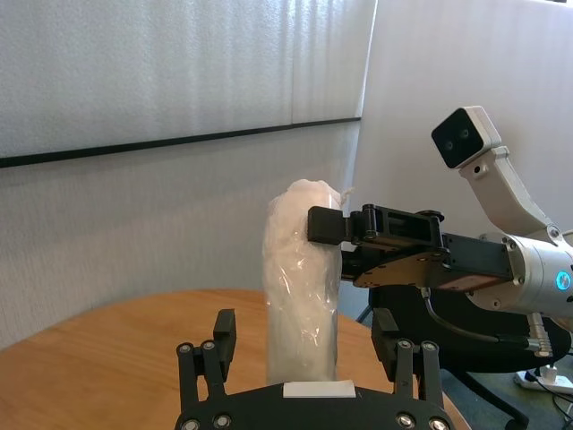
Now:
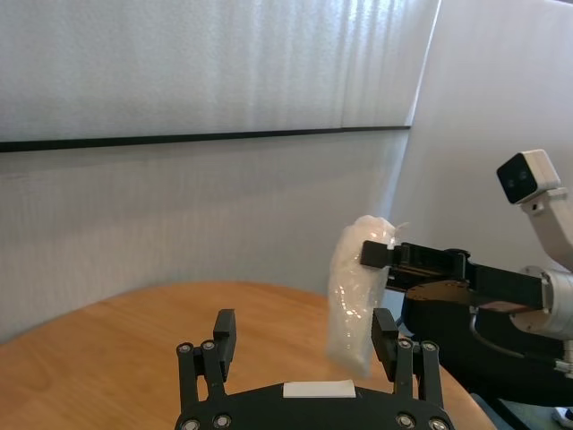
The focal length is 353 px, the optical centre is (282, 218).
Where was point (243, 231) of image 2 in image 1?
[200, 237]
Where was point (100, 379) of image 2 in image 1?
[50, 412]
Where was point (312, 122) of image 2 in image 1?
[261, 120]
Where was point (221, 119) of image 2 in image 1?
[163, 125]
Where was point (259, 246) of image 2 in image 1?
[218, 251]
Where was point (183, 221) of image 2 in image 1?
[134, 234]
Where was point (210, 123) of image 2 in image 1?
[152, 129]
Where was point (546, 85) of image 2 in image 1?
[481, 70]
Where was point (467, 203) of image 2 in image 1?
[421, 188]
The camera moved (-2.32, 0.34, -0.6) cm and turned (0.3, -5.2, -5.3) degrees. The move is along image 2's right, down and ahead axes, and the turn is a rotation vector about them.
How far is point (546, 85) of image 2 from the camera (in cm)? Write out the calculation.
Same point in image 1: (481, 70)
Lens distortion: small
With the camera's turn undone = (481, 70) rotated by (-0.3, 5.2, 5.3) degrees = (539, 85)
Parallax in x = 539 - 546 = -7 px, too small to triangulate
Estimated depth ~ 99.9 cm
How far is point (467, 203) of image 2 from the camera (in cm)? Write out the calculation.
Same point in image 1: (421, 188)
Lens distortion: small
With the camera's turn undone = (421, 188) rotated by (-0.3, 5.2, 5.3) degrees = (462, 204)
Parallax in x = 462 - 467 = -5 px, too small to triangulate
Estimated depth ~ 117.2 cm
